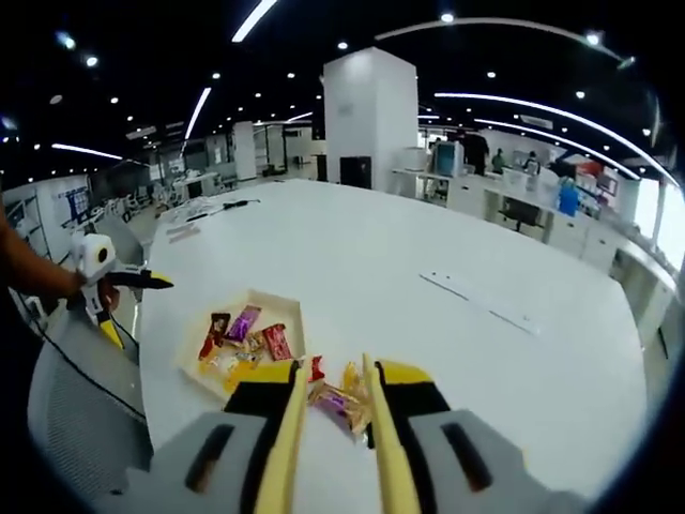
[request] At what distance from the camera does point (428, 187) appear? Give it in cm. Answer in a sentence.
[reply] Point (428, 187) is at a depth of 331.8 cm.
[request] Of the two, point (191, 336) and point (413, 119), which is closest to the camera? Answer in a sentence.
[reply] Comparing how far point (191, 336) and point (413, 119) are from the camera, the nearer is point (191, 336).
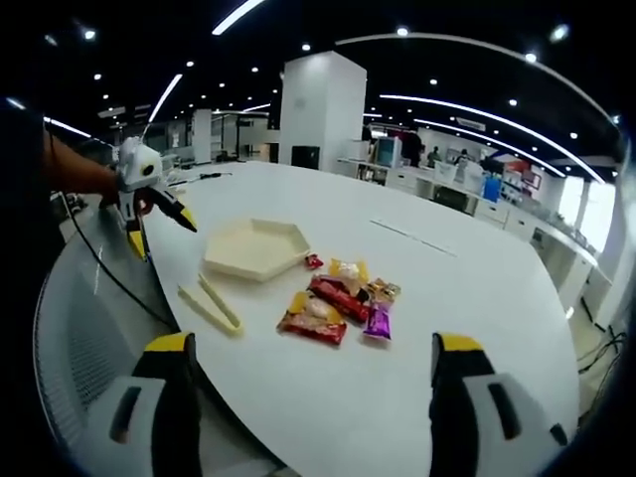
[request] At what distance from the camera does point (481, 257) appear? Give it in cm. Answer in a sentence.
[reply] Point (481, 257) is at a depth of 47.3 cm.
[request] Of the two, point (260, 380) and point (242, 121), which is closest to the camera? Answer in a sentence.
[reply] Comparing how far point (260, 380) and point (242, 121) are from the camera, the nearer is point (260, 380).
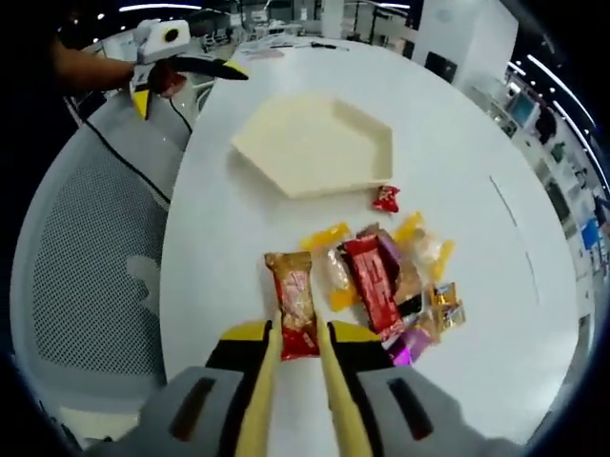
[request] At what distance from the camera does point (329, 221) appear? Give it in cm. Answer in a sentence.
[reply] Point (329, 221) is at a depth of 20.7 cm.
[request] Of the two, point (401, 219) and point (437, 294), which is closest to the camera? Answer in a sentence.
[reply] Comparing how far point (401, 219) and point (437, 294) are from the camera, the nearer is point (437, 294).
